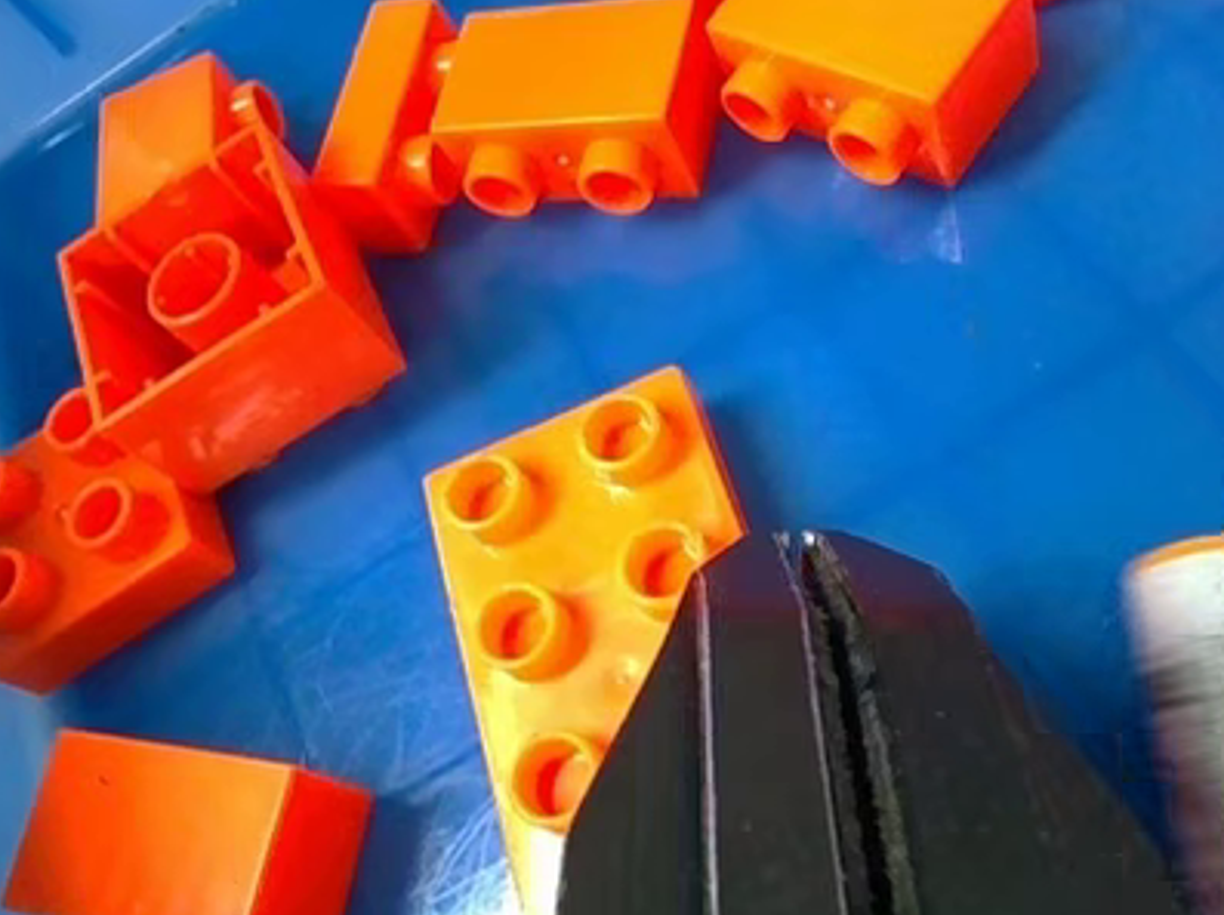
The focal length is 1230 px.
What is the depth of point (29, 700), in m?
0.148
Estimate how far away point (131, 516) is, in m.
0.137
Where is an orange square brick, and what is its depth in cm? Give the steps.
Location: (870, 41)
Edges: (716, 14), (1020, 94)
Size in the image = √((1020 − 716)² + (94 − 14)²) = 314 px
Real size ≈ 3.5 cm
Depth = focal length × real size ÷ size in the image = 1230 × 3.5 ÷ 314 = 13.7 cm
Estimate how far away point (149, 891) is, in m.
0.115
